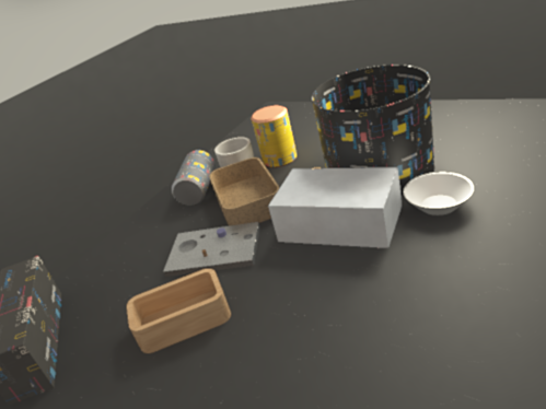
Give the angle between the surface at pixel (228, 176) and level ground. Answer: Around 90°.
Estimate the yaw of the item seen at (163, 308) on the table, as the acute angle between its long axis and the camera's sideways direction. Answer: Around 19°.
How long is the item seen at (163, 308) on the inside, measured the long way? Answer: Around 5 inches.
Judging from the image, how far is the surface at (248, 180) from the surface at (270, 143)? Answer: Around 3 inches.
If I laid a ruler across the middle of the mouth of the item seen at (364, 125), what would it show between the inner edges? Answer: Around 8 inches.
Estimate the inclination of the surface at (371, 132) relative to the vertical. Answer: Around 0°.
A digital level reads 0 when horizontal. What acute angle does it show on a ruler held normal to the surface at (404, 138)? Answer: Around 0°.
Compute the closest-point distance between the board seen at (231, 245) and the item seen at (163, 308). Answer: Around 2 inches.
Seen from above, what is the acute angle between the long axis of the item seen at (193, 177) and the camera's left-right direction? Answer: Around 85°.
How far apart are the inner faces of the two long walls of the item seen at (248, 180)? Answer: Around 4 inches.
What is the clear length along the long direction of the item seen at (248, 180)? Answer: Around 6 inches.
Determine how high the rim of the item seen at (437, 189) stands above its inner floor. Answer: Around 1 inch.
